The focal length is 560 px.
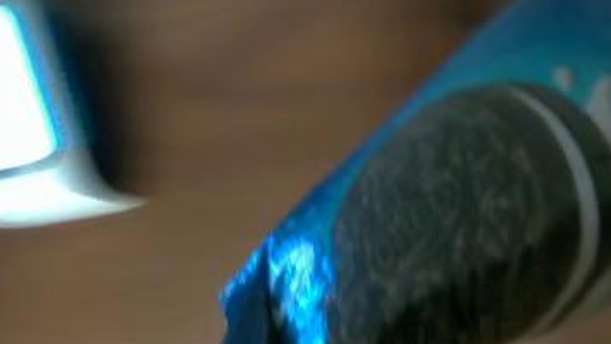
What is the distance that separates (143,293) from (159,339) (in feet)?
0.087

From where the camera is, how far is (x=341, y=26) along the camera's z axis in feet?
0.926

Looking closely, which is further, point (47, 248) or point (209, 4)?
point (47, 248)

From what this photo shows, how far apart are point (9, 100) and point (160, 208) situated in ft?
0.329

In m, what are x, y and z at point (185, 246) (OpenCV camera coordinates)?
(-0.066, 0.041, 0.309)

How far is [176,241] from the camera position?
31.1 centimetres

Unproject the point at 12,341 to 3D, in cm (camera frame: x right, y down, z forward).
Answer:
(-18.0, 10.4, 34.4)

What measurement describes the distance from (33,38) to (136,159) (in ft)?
0.318

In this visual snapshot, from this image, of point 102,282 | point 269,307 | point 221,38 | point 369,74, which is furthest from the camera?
point 102,282

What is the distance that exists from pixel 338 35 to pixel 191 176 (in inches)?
4.34

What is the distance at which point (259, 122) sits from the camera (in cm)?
29.6

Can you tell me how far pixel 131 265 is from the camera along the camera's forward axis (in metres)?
0.319

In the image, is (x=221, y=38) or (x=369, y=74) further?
(x=221, y=38)

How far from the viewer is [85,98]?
1.073 feet

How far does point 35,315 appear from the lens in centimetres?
33.9

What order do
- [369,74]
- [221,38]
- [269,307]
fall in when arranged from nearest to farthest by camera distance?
1. [269,307]
2. [369,74]
3. [221,38]

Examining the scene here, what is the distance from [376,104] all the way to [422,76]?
1.03 inches

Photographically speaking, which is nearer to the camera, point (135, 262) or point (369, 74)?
point (369, 74)

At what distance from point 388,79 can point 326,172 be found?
56 millimetres

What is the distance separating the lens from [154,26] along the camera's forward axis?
12.37 inches

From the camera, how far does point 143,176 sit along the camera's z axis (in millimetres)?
316

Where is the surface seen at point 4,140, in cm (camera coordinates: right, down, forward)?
(-14.2, -1.5, 25.5)

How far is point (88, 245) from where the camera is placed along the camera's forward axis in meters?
0.327
